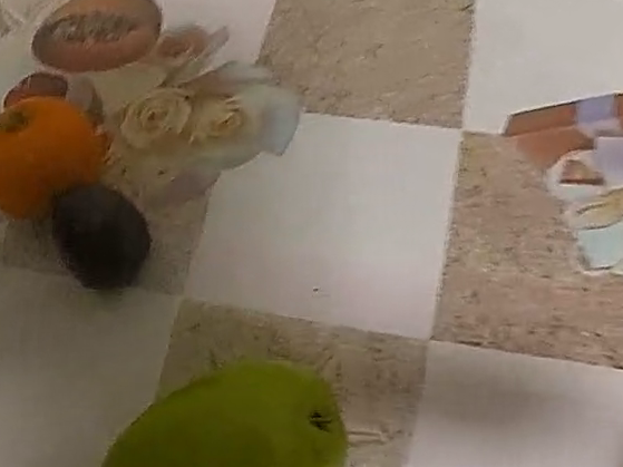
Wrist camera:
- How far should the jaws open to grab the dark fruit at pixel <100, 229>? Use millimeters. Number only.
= 24
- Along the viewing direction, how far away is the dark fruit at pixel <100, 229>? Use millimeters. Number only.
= 169
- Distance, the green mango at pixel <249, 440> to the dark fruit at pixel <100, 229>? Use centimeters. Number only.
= 7.1
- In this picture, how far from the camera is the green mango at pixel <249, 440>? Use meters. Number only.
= 0.133
